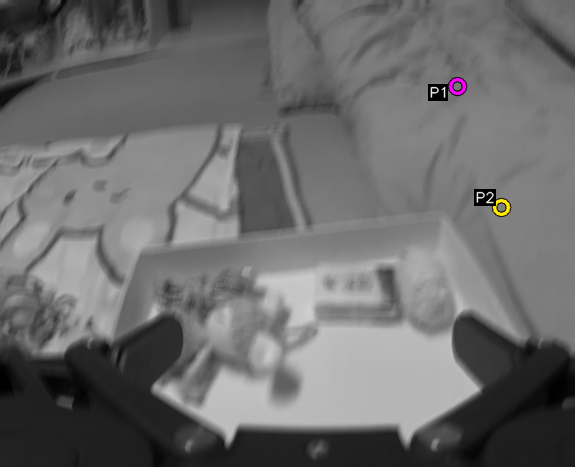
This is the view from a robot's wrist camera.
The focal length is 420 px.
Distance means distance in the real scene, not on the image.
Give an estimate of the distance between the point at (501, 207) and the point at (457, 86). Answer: 0.266 meters.
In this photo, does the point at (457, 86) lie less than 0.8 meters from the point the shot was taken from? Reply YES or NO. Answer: YES.
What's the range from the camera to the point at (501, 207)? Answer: 0.347 meters.
